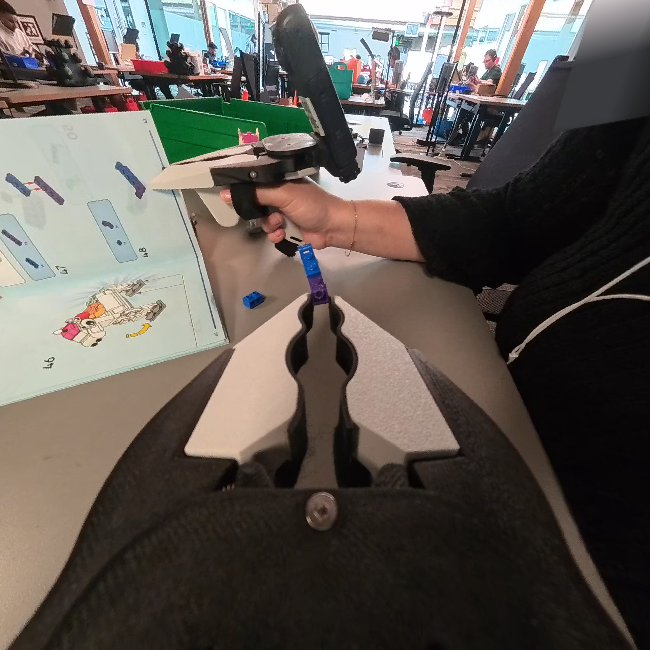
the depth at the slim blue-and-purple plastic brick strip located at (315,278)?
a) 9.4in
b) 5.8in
b
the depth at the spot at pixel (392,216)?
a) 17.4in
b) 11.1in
b
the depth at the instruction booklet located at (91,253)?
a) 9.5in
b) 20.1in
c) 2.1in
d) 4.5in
a
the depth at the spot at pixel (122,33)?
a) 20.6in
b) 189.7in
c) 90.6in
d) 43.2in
b
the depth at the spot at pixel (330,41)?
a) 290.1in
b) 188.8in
b
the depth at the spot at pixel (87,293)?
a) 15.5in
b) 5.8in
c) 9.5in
c
